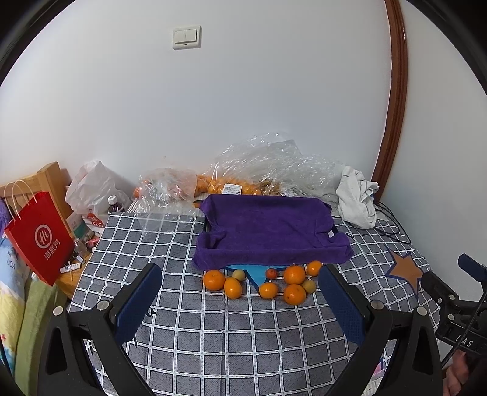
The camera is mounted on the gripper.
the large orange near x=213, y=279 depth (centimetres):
31.6
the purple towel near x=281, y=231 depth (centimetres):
46.1
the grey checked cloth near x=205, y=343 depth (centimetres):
23.7
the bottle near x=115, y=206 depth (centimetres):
49.6
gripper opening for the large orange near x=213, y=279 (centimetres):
4.0
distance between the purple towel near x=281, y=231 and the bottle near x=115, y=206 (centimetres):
50.3
